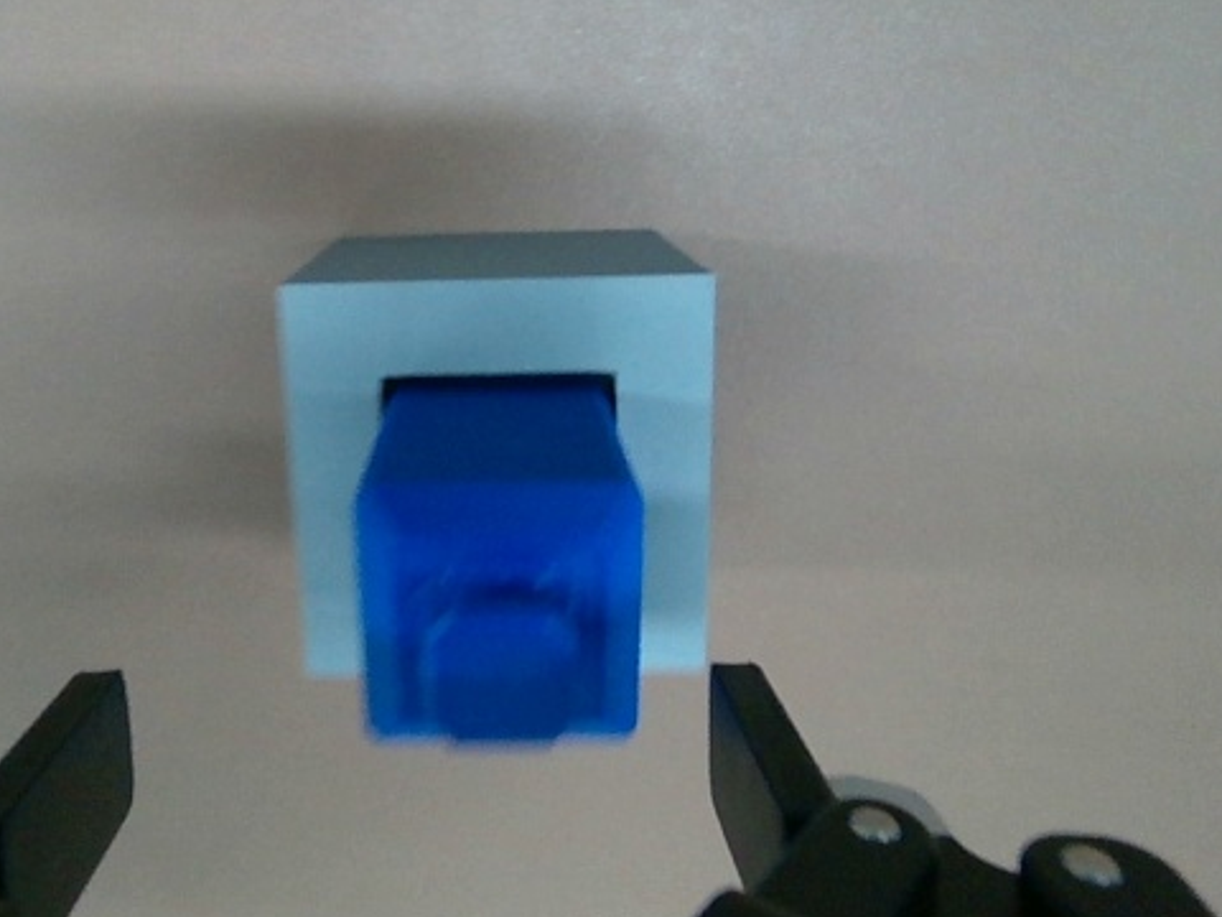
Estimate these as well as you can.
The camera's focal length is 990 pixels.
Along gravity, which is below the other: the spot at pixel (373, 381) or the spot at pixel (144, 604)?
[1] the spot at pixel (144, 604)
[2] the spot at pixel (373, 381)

[1]

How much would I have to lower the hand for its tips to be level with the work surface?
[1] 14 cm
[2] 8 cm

[1]

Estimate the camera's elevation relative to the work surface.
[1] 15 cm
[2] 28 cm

[2]

